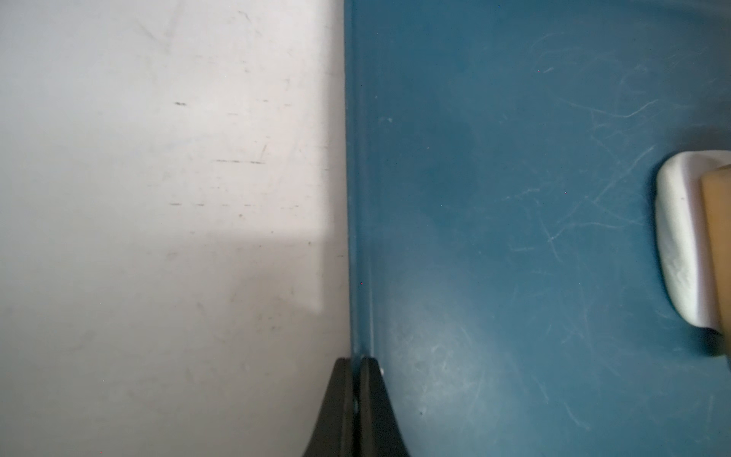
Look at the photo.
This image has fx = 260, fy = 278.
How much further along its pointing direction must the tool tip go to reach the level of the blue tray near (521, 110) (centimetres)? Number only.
5.8
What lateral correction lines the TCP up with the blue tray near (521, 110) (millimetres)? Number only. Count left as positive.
-70
